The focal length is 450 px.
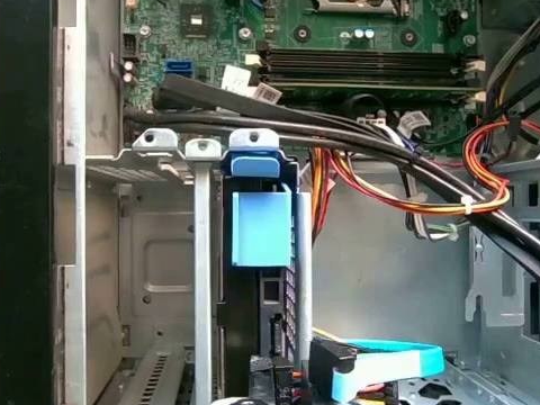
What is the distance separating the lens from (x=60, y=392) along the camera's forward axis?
0.448 ft

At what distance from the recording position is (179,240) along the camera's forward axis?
0.304 meters

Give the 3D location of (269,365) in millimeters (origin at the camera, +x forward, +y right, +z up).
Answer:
(153, 0, -56)

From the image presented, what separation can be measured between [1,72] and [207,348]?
0.366 ft

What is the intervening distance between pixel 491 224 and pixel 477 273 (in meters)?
0.048

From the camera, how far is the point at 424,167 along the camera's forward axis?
24.2 cm

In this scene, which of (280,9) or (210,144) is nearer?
(210,144)

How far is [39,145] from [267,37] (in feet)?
0.662

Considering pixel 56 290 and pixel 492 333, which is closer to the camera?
pixel 56 290

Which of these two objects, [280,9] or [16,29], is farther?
[280,9]

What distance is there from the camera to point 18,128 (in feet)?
0.429

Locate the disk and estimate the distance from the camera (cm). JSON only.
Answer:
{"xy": [259, 267], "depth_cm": 15.9}

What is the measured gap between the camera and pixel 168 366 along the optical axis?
0.871ft

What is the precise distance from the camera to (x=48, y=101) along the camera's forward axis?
13.2 cm

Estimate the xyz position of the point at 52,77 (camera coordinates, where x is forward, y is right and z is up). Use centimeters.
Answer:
(13.3, -6.6, 3.8)

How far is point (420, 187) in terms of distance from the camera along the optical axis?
0.255 m

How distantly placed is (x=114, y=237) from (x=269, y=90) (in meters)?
0.139

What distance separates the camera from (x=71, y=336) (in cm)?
13.9

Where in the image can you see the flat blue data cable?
[381,365]
